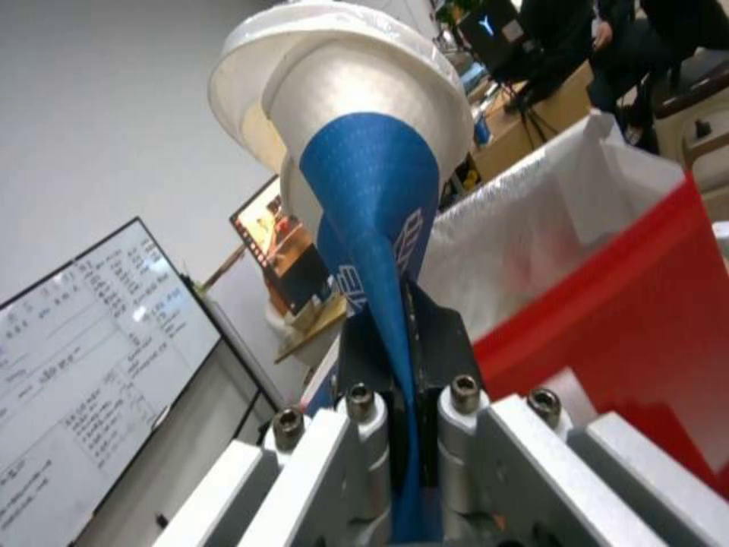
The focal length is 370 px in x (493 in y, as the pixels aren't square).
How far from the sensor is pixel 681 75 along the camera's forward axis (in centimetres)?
150.6

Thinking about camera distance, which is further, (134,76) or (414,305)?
(134,76)

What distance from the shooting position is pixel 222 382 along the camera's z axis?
114.31 inches

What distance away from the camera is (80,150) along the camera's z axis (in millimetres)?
2419

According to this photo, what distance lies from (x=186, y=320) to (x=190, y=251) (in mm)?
490

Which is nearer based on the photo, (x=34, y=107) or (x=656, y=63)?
(x=656, y=63)

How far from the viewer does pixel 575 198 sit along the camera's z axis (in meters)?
0.378

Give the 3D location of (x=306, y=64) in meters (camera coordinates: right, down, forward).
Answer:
(-0.018, -0.051, 0.118)

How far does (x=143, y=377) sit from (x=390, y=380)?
2.514 metres

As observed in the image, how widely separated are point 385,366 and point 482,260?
315mm

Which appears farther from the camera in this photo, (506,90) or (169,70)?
(169,70)

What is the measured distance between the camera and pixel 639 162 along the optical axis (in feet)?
0.800

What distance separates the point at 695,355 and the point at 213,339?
9.339 feet

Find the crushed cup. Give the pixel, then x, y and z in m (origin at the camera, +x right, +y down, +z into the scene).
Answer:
[364,189], at (0.000, -0.020, 0.116)

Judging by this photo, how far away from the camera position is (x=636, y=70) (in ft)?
5.984

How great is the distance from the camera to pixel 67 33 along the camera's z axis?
2.617 metres

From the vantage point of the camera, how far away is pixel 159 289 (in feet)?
8.050

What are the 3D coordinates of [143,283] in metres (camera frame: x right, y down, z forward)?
(-1.422, 0.034, 2.373)
